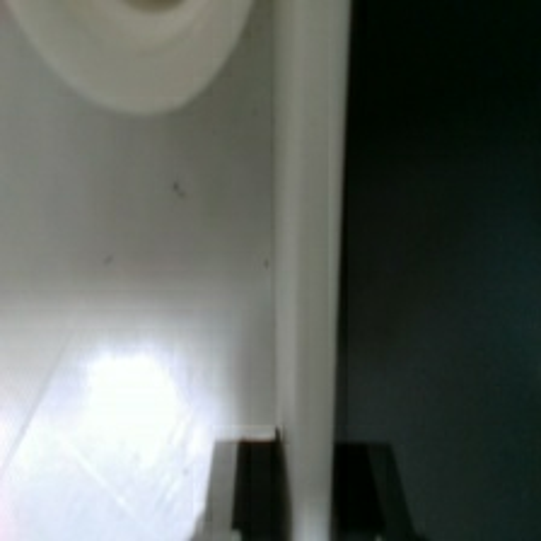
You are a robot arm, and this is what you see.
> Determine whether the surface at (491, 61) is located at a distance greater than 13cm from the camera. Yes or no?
No
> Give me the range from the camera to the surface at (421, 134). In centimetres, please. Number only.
8.6
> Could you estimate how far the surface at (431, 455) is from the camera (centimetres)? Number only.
10.0
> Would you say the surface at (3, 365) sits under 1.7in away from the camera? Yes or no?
No
